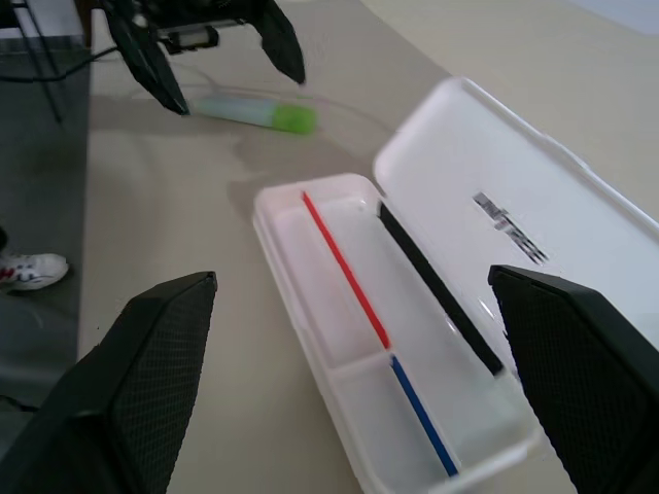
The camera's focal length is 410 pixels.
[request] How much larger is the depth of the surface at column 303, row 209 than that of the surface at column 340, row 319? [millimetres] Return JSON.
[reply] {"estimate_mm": 56}
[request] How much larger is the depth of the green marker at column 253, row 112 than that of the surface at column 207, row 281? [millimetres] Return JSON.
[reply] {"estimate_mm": 278}
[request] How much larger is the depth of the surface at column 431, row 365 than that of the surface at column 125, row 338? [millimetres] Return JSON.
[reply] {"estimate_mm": 152}
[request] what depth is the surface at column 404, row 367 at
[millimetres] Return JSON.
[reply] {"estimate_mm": 204}
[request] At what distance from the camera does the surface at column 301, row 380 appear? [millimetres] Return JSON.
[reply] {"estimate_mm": 212}
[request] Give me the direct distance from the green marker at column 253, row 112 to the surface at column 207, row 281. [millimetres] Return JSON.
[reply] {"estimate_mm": 310}
